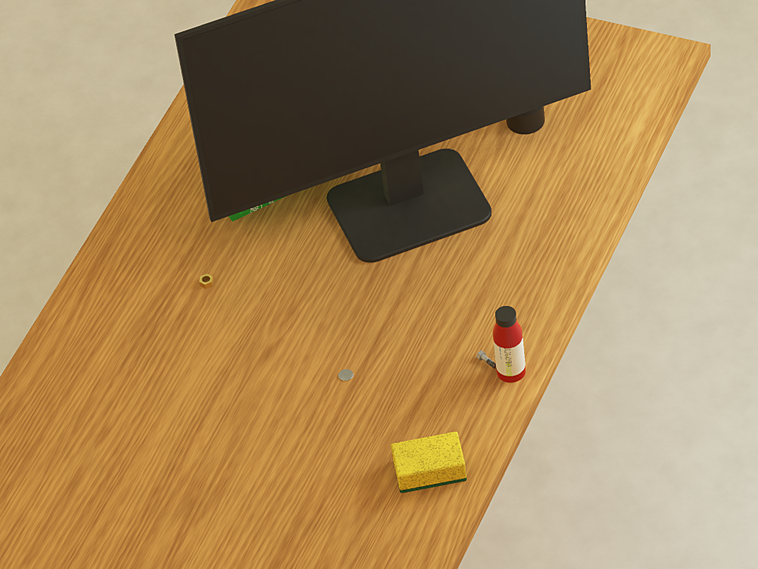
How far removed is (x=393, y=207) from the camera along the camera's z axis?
5.110 m

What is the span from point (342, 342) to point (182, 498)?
356mm

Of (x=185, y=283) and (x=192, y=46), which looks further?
(x=185, y=283)

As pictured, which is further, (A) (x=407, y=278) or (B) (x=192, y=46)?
(A) (x=407, y=278)

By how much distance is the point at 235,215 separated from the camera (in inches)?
201.99

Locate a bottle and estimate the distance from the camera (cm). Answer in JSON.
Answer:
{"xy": [508, 345], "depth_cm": 480.9}

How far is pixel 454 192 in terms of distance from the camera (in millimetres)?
5120

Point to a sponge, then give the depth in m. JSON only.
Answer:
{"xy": [428, 462], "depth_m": 4.734}

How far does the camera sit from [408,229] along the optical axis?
507.7 cm

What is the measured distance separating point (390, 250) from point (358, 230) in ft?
0.217

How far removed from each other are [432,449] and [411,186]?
519 millimetres

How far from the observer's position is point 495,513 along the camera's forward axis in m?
5.569

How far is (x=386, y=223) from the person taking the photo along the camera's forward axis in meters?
5.090

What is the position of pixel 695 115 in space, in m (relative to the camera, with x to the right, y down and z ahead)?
(0.578, -0.308, 6.139)

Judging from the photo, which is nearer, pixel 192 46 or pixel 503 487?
pixel 192 46

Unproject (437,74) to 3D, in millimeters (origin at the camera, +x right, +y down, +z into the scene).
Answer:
(87, -308, 4941)

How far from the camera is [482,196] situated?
510.8cm

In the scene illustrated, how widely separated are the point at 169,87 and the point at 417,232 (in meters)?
1.357

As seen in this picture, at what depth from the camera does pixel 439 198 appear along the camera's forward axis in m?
5.114
